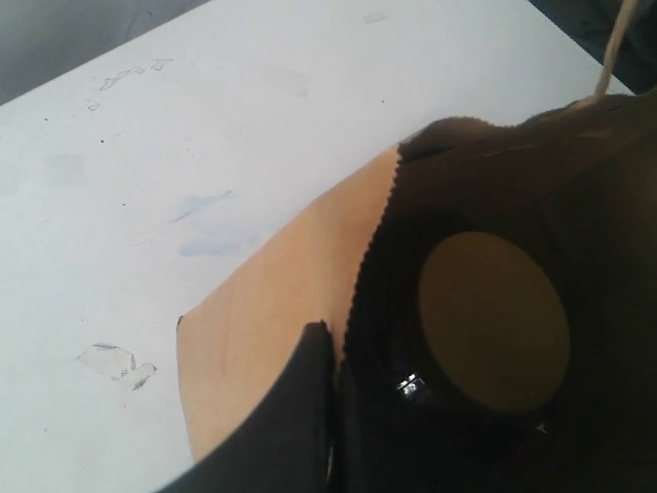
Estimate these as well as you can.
How much distance separates the camera from the spot at <83, 397>? Tell me briefly.
The spot at <83, 397> is at a depth of 354 mm.
What's the distance between the spot at <296, 392> and the spot at <237, 210>? Tell me briefly.
The spot at <296, 392> and the spot at <237, 210> sit about 364 mm from each other.
depth from camera for the spot at <237, 210>
Tell me briefly.
From the lens, the spot at <237, 210> is about 439 mm away.
Give the depth of the spot at <204, 192> relative to the camera. Tell me briefly.
The spot at <204, 192> appears at a camera distance of 439 mm.
Distance from camera to the spot at <124, 340> minus distance to the spot at <296, 392>: what is it? Tell me briefly.
The spot at <124, 340> is farther from the camera than the spot at <296, 392> by 290 mm.
